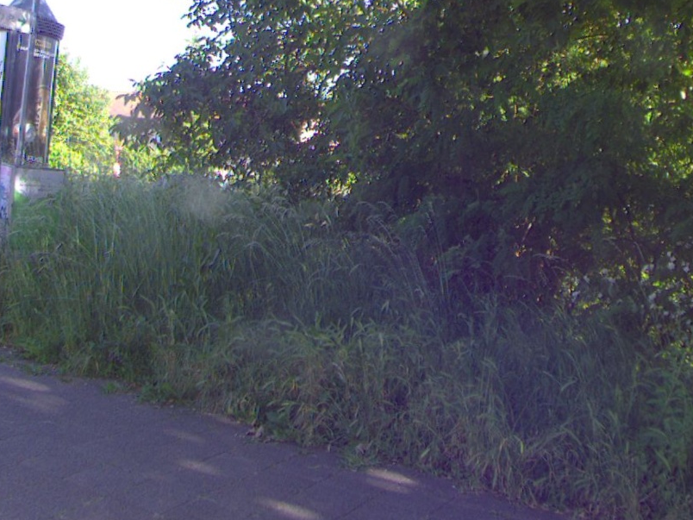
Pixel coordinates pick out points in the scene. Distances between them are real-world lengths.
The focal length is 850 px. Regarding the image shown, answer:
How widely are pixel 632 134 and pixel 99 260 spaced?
14.2 feet

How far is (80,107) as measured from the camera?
44.1 meters

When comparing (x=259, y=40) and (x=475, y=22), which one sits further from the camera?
(x=259, y=40)

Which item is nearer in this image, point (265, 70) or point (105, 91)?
point (265, 70)

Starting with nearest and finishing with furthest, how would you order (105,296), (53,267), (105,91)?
(105,296)
(53,267)
(105,91)

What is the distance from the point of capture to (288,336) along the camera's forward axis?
6237 millimetres

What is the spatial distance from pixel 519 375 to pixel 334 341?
1360 millimetres

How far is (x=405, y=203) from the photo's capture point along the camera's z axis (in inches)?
313

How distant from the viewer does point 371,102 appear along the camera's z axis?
9.24 meters

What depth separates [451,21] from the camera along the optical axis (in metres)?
7.04

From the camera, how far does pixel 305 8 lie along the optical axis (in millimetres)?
8422

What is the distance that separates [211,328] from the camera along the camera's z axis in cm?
628

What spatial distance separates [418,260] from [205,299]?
2923 mm

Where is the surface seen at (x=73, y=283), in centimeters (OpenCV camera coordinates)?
(-231, 18, 709)

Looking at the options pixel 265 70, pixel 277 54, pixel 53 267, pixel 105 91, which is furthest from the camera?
pixel 105 91

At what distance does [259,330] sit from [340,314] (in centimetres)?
65

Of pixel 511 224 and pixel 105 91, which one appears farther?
pixel 105 91

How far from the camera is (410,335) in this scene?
20.5 feet

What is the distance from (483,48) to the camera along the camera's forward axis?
24.7 feet

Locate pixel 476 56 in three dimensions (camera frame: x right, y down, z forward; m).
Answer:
(1.14, -1.73, 7.49)

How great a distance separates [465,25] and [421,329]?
2.91 m

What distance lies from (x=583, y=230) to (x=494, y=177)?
3.06 meters

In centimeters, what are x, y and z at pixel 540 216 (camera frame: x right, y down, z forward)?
(162, -36, 724)
